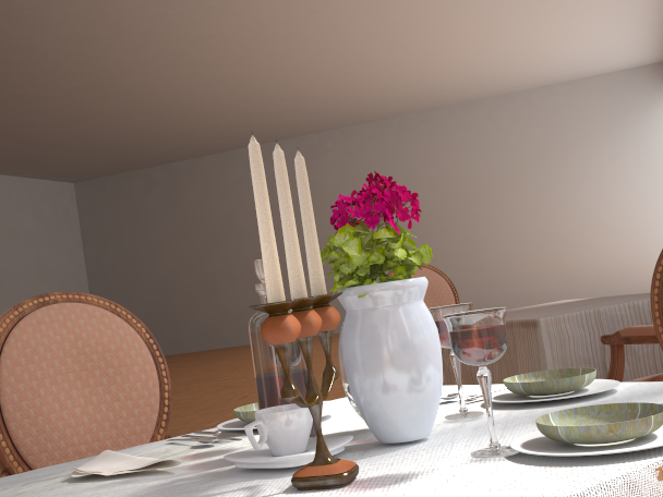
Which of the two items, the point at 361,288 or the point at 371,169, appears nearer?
the point at 361,288

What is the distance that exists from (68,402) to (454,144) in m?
17.1

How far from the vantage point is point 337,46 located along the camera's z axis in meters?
12.7

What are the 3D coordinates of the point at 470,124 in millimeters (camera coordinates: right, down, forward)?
(2600, -2321, 18439)

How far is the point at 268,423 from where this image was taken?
1.01m

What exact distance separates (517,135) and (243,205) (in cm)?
559

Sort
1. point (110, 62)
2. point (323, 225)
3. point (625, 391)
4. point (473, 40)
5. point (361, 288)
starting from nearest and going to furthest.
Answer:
point (361, 288)
point (625, 391)
point (110, 62)
point (473, 40)
point (323, 225)

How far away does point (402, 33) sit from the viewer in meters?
12.6

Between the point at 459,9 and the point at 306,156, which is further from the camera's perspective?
the point at 306,156

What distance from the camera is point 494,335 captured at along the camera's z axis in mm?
898

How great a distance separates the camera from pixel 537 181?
59.3 feet

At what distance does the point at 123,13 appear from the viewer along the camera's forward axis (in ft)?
32.7

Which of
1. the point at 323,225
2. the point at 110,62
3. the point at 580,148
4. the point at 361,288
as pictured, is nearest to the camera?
the point at 361,288

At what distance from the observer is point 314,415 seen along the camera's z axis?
895mm

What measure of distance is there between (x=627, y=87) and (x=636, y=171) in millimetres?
1503

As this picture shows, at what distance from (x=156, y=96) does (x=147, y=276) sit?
718 cm

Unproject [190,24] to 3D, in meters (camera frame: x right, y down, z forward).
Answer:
(-1.57, -2.48, 10.71)

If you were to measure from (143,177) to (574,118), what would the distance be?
28.8 ft

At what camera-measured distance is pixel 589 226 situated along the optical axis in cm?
1782

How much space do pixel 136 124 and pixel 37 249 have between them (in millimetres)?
4856

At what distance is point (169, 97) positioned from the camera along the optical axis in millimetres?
14116

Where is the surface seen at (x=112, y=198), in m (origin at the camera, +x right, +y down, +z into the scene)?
(-4.71, -1.07, 20.61)

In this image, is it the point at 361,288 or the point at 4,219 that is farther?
the point at 4,219
